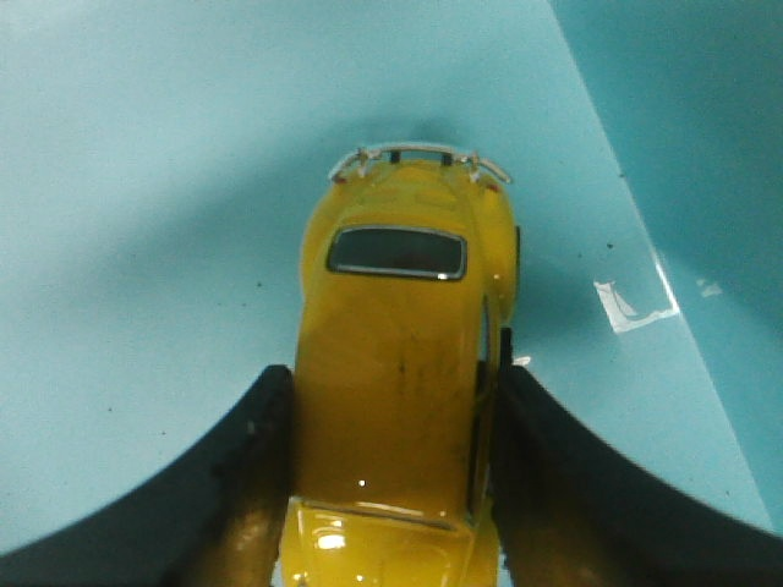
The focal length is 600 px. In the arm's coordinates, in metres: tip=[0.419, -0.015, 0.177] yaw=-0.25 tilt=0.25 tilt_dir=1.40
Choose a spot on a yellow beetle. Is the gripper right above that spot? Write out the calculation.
Yellow beetle: pixel (398, 368)
Where the gripper would land: (390, 440)
Gap right in the picture ≈ 0.001 m
Gap up in the picture ≈ 0.018 m
Picture right, in the arm's axes = (cos(yaw), sin(yaw)) = (cos(-0.25), sin(-0.25)) = (0.969, -0.247)
Picture up, in the arm's axes = (-sin(yaw), cos(yaw)) = (0.247, 0.969)
Move = gap right × picture right + gap up × picture up = 0.001 × (0.969, -0.247) + 0.018 × (0.247, 0.969) = (0.005, 0.017) m
Goal = tip + move = (0.419, -0.015) + (0.005, 0.017) = (0.424, 0.002) m
Distance to move = √(0.005² + 0.017²) = 0.018 m
Lined up (within 0.02 m)? 0.018 < 0.02, so yes
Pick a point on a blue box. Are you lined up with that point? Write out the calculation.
Blue box: pixel (148, 184)
Where the gripper would land: (390, 440)
Gap right in the picture ≈ -0.069 m
Gap up in the picture ≈ 0.047 m
Picture right, in the arm's axes = (cos(yaw), sin(yaw)) = (cos(-0.25), sin(-0.25)) = (0.969, -0.247)
Picture up, in the arm's axes = (-sin(yaw), cos(yaw)) = (0.247, 0.969)
Move = gap right × picture right + gap up × picture up = -0.069 × (0.969, -0.247) + 0.047 × (0.247, 0.969) = (-0.055, 0.063) m
Goal = tip + move = (0.419, -0.015) + (-0.055, 0.063) = (0.364, 0.048) m
Distance to move = √((-0.055)² + 0.063²) = 0.084 m
Lined up (within 0.02 m)? 0.084 ≥ 0.02, so no
